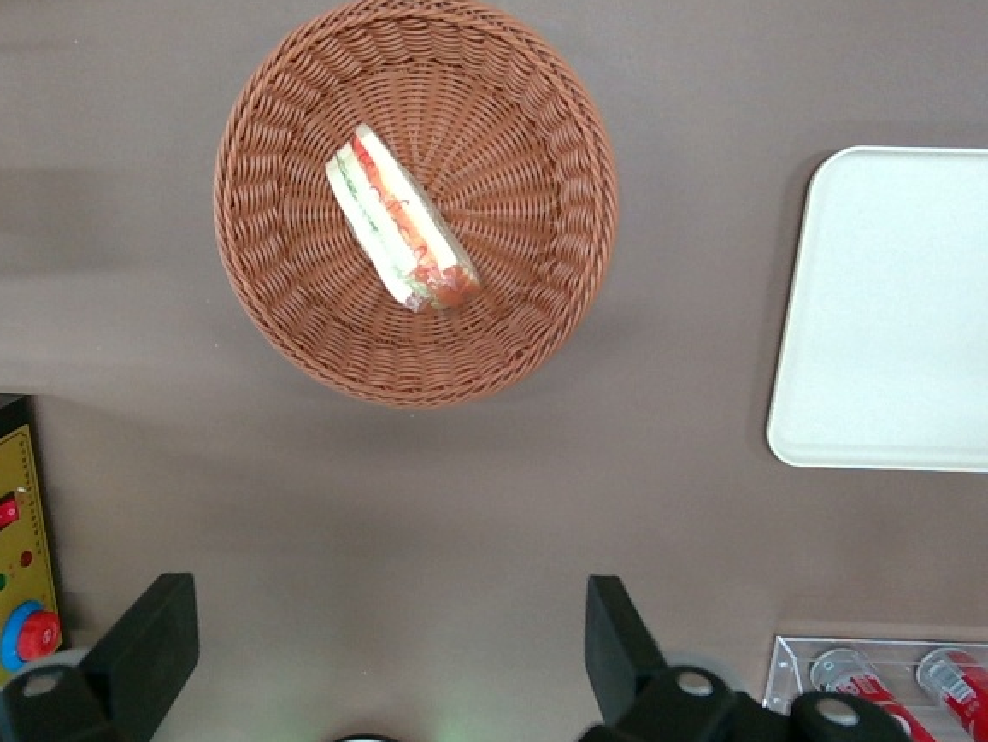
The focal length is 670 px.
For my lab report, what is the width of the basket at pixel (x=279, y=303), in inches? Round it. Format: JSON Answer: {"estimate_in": 11}
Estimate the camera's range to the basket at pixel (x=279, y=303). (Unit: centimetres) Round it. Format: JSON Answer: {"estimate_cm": 52}
